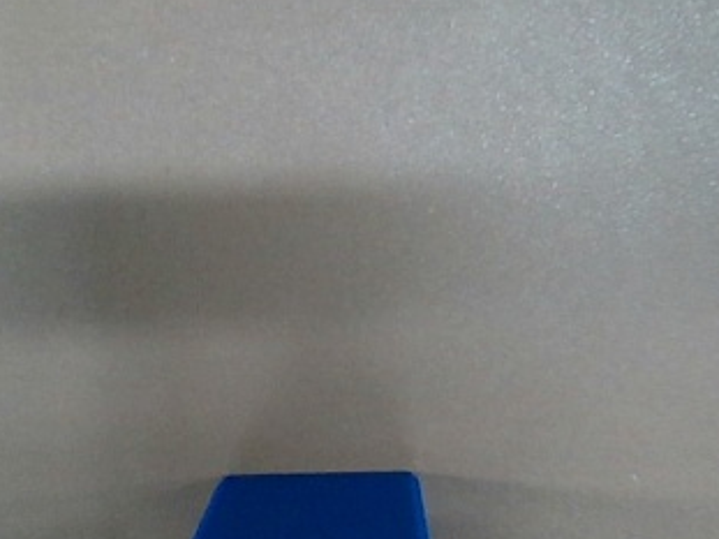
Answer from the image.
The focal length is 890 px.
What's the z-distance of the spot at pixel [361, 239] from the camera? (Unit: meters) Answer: Approximately 0.189 meters
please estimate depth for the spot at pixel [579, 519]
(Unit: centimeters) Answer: Approximately 19.5 centimeters
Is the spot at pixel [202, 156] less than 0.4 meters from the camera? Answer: Yes
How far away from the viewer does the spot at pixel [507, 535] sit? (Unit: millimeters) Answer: Approximately 196 millimeters
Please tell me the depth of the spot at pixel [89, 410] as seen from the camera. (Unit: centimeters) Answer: Approximately 19.4 centimeters
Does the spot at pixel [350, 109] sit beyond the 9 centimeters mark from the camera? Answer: Yes
